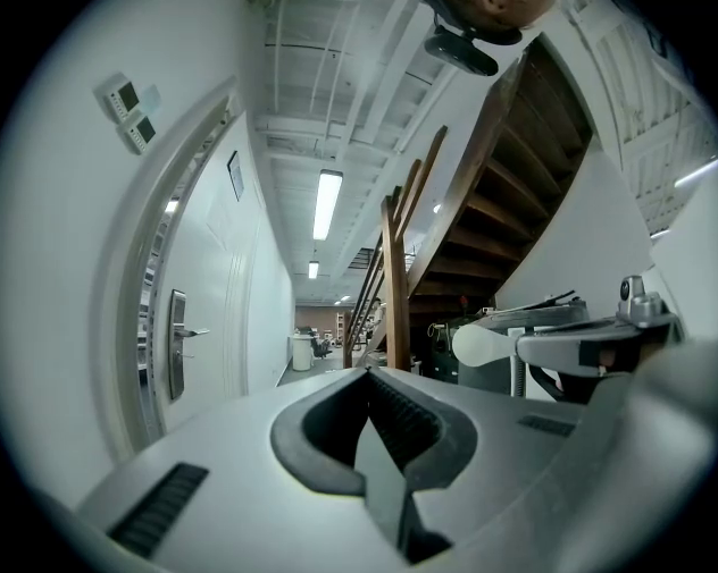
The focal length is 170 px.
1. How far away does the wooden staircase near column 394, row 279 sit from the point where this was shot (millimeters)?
1480 mm.
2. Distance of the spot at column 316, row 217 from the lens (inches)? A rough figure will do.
72 in.
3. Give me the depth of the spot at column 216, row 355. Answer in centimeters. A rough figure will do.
68 cm.
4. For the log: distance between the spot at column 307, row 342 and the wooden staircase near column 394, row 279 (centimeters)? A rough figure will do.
300 cm.
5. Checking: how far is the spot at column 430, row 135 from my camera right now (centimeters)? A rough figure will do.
95 cm.
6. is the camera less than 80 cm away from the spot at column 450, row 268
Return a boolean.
False
